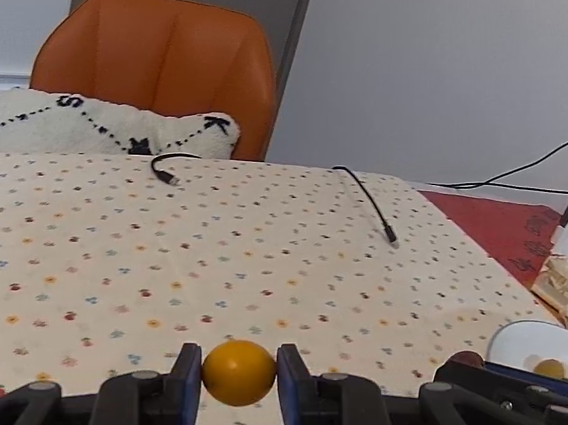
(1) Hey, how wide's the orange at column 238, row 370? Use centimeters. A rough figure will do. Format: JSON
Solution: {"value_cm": 2}
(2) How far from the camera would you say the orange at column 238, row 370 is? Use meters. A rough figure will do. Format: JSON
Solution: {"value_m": 0.14}
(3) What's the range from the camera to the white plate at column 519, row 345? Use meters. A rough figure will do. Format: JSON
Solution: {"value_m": 0.31}
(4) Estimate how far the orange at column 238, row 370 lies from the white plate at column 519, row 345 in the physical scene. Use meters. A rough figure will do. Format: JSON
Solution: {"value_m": 0.28}
